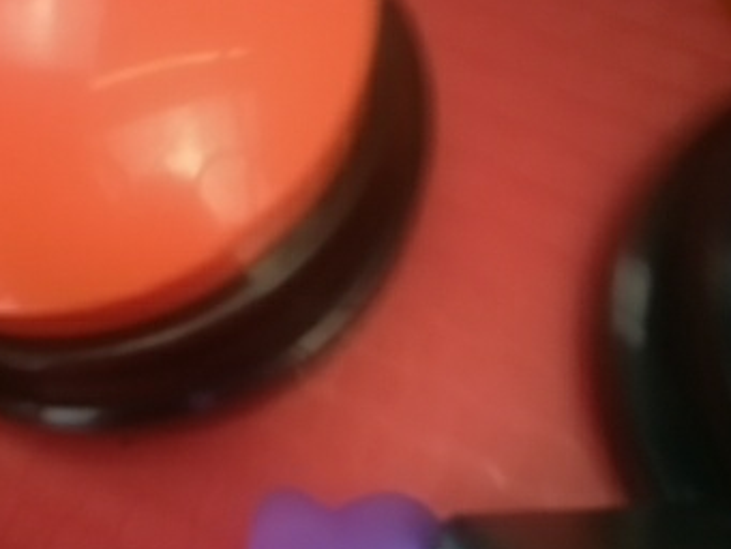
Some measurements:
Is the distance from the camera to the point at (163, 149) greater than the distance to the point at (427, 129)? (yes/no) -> No.
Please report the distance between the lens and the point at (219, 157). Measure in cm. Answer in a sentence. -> The depth is 7.2 centimeters.
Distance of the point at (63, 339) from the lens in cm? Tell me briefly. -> 7.2 centimeters or so.
